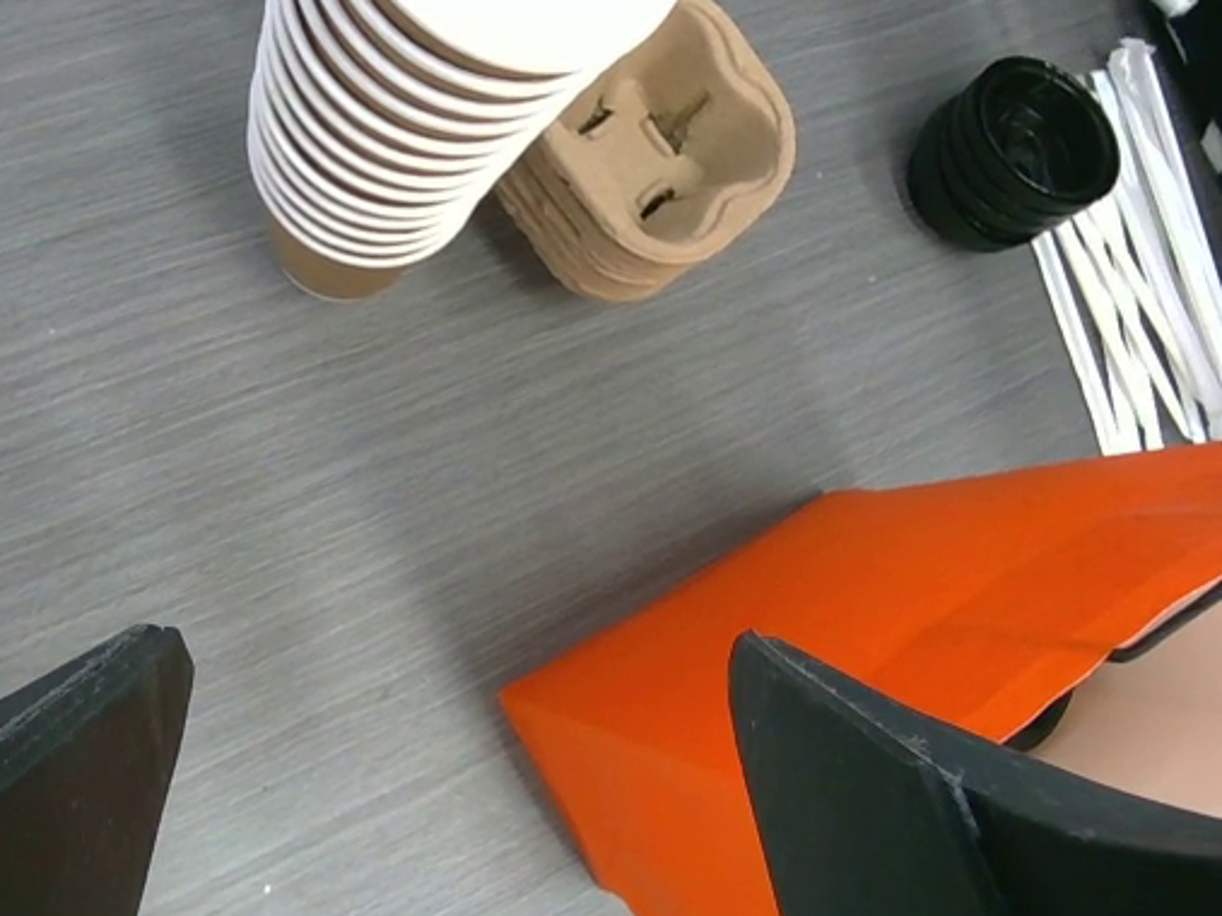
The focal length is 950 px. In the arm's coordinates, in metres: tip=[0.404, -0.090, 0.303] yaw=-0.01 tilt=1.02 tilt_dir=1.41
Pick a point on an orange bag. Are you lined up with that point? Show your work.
Orange bag: at (970, 596)
Where the gripper would land if lowered vertically: (308, 643)
Gap right in the picture ≈ 0.166 m
Gap up in the picture ≈ 0.013 m
Picture right, in the arm's axes = (cos(yaw), sin(yaw)) = (cos(-0.01), sin(-0.01)) = (1.000, -0.010)
Picture up, in the arm's axes = (-sin(yaw), cos(yaw)) = (0.010, 1.000)
Move = gap right · picture right + gap up · picture up = 0.166 · (1.000, -0.010) + 0.013 · (0.010, 1.000) = (0.166, 0.011) m
Target = tip + move = (0.404, -0.090) + (0.166, 0.011) = (0.570, -0.079) m
Length of the move = √(0.166² + 0.011²) = 0.166 m
Lined up (within 0.02 m)? 0.166 ≥ 0.02, so no
